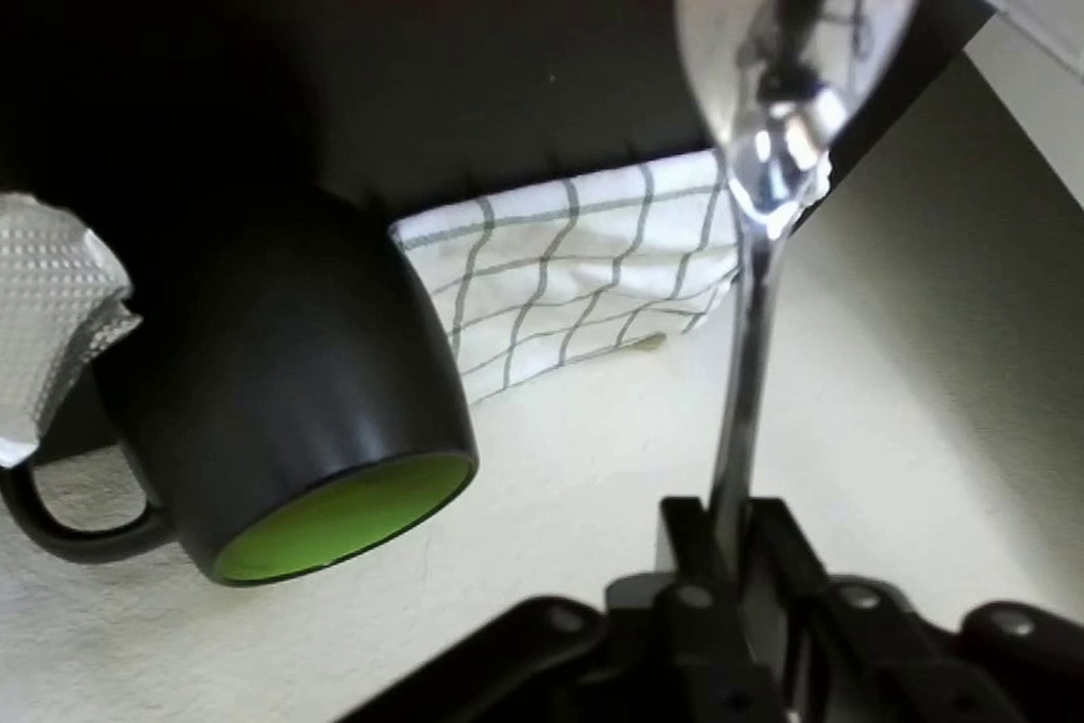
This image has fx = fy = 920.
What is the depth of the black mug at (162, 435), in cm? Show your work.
True size ≈ 13.4 cm
Edges: (6, 505), (435, 314)
Apparent size = √((435 - 6)² + (505 - 314)²) = 470 px
Depth = focal length × true size / apparent size = 920 × 13.4 / 470 = 26.2 cm
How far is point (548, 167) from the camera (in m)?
0.36
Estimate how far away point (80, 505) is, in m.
0.39
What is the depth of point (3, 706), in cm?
35.2
